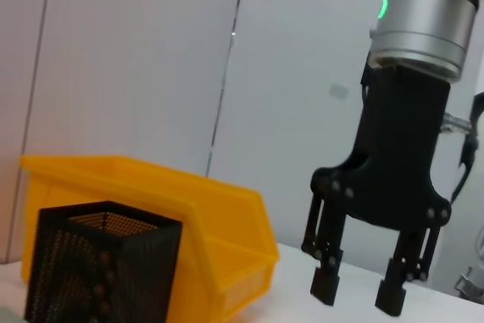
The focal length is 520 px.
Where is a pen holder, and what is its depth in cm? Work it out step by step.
Position in the image: (94, 285)
Endpoints: (30, 274), (170, 294)
Size in pixels = √((170 − 30)² + (294 − 274)²) = 141 px
Physical size ≈ 9.7 cm
Depth = focal length × physical size ÷ size in pixels = 520 × 9.7 ÷ 141 = 35.8 cm
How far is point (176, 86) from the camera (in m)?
0.757
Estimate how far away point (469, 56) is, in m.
0.793
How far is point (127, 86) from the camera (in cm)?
65.4
